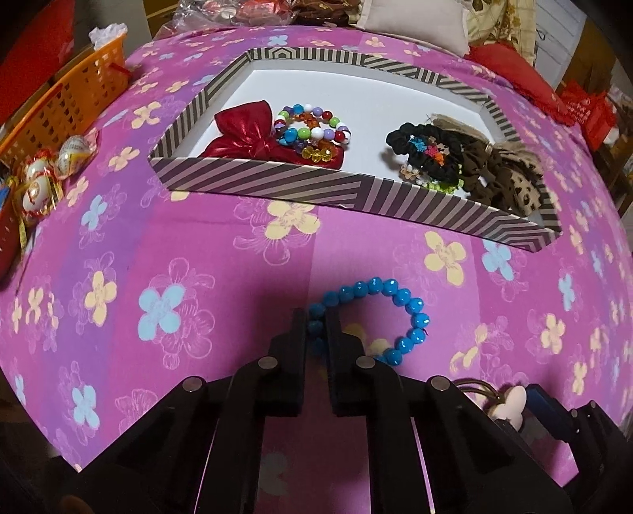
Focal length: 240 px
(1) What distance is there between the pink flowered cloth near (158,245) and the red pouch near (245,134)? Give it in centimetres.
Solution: Approx. 10.4 cm
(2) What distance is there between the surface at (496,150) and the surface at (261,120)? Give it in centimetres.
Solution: Approx. 20.7 cm
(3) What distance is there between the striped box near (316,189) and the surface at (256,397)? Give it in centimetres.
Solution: Approx. 11.9 cm
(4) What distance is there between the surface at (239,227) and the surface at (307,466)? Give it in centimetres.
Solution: Approx. 15.2 cm
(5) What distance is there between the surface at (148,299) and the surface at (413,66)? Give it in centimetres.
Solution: Approx. 36.5 cm
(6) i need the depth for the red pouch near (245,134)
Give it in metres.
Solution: Approx. 0.162 m
